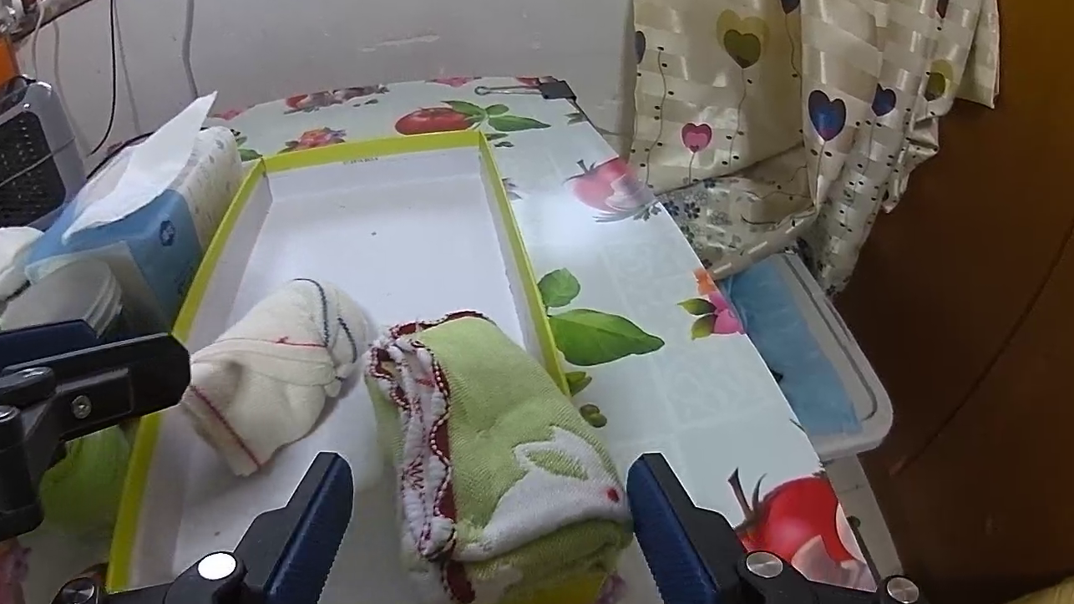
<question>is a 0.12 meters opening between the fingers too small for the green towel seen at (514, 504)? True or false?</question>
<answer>false</answer>
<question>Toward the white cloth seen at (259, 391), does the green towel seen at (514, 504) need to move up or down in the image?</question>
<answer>up</answer>
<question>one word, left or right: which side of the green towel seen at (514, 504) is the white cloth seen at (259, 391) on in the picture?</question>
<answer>left</answer>
